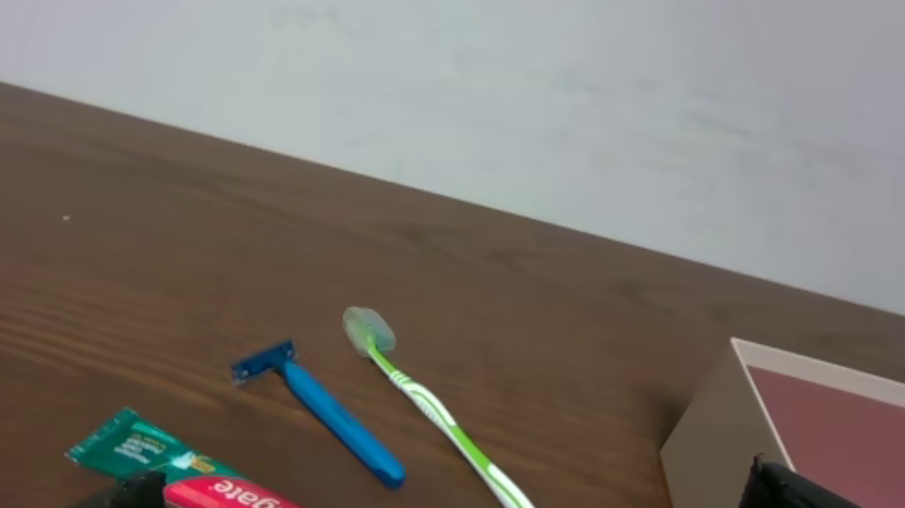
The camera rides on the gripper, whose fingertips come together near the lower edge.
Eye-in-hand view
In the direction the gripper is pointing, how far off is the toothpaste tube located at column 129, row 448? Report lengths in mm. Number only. 142
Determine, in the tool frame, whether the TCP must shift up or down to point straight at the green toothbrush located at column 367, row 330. down
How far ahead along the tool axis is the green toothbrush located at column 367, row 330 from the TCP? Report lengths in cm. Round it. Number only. 26
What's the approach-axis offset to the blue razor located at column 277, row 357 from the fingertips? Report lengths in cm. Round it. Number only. 22
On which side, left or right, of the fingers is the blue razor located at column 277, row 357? left
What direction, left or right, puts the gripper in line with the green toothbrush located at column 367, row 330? left
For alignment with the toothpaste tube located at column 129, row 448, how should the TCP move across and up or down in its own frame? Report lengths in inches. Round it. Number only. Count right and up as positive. (-6, -5)
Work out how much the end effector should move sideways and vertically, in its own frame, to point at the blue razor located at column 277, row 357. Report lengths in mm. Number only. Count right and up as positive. (-96, -117)
